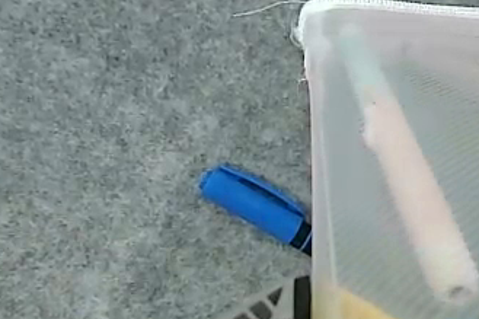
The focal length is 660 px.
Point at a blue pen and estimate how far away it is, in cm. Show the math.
Pixel: (230, 187)
Edges: (251, 224), (272, 187)
Size in pixels = sqrt((272 - 251)^2 + (224 - 187)^2) = 43 px
Real size: about 1.5 cm
Distance = focal length * real size / size in pixels = 660 * 1.5 / 43 = 23.0 cm
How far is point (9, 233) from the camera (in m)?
0.231
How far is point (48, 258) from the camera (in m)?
0.234
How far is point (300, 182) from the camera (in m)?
0.234
